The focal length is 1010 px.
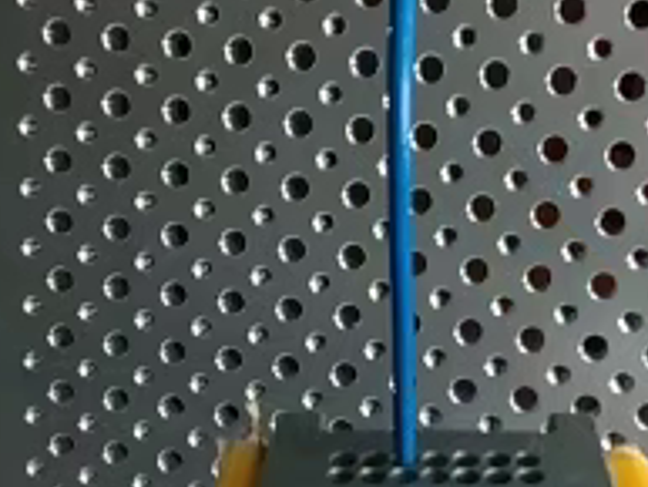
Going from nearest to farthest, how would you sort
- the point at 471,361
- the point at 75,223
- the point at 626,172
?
1. the point at 626,172
2. the point at 471,361
3. the point at 75,223

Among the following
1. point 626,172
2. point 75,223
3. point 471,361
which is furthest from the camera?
point 75,223

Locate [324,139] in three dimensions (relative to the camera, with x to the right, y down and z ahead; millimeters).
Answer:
(0, -32, 322)

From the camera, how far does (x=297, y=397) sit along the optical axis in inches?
13.38

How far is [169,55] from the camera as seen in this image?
33.1 centimetres

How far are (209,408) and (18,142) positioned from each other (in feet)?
0.353

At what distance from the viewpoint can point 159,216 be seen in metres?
0.341

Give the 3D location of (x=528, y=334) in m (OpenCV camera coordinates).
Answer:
(0.066, 0.029, 0.322)

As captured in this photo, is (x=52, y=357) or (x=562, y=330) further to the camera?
(x=52, y=357)

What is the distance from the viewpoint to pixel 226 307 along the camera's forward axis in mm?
343

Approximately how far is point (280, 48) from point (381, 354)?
101mm

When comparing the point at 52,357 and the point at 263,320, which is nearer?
the point at 263,320

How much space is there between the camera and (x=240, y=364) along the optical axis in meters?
0.344

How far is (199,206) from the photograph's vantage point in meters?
0.339

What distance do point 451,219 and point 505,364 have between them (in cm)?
5.1

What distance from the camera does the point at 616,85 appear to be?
29.7cm

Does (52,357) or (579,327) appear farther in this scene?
(52,357)

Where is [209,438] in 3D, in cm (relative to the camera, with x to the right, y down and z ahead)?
(-4.0, 6.7, 35.1)

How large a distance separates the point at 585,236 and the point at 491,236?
0.029m

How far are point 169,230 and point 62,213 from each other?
38 millimetres

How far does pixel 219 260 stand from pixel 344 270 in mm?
42

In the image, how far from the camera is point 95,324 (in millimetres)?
354

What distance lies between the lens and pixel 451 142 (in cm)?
31.2
